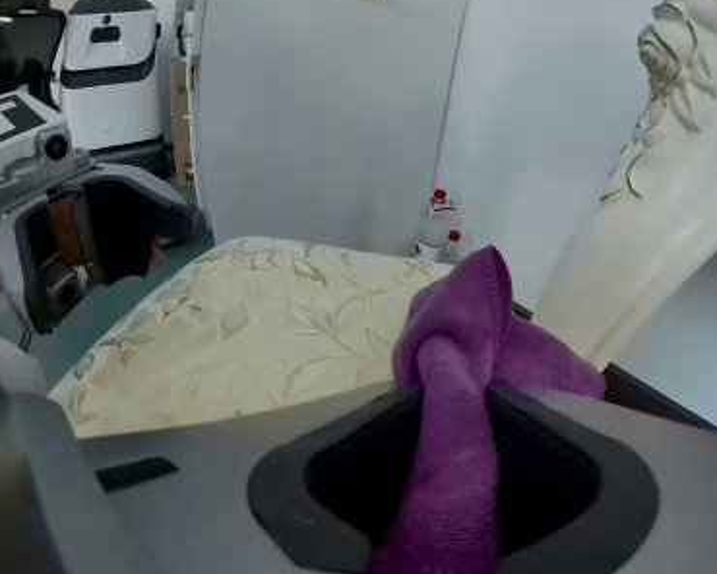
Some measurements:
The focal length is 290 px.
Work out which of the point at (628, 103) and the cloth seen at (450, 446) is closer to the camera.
the cloth seen at (450, 446)
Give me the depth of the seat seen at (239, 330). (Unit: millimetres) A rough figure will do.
160 millimetres
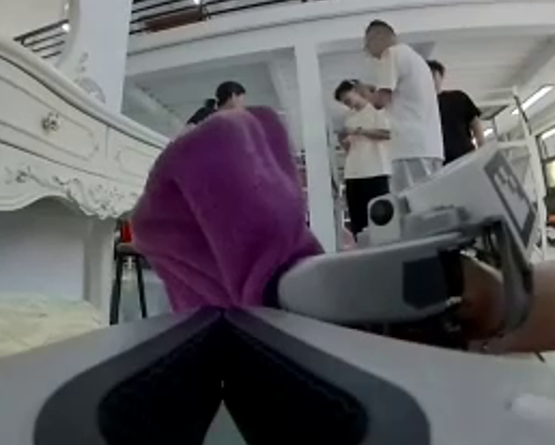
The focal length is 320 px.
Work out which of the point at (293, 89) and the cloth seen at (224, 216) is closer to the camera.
the cloth seen at (224, 216)
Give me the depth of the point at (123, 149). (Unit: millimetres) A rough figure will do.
707 millimetres
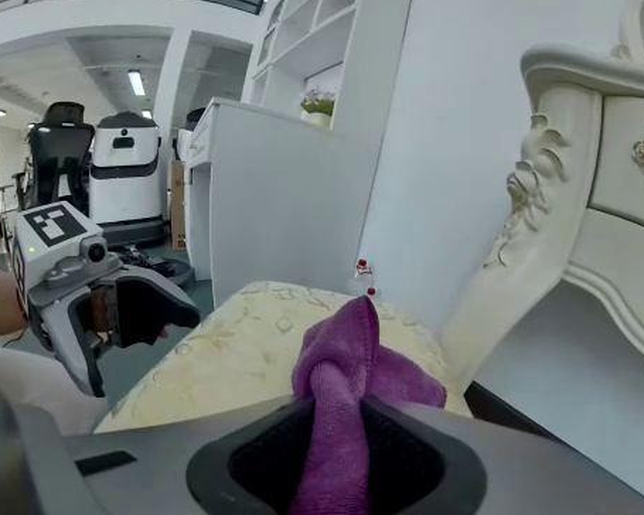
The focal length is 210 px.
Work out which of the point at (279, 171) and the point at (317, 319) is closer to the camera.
the point at (317, 319)
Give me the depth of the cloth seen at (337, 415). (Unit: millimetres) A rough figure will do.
82 millimetres
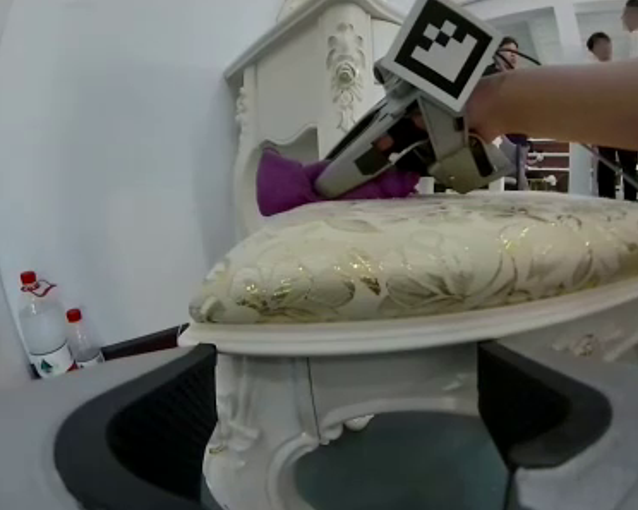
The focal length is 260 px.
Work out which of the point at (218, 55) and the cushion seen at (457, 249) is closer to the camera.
the cushion seen at (457, 249)
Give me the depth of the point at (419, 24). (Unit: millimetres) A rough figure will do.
118 millimetres
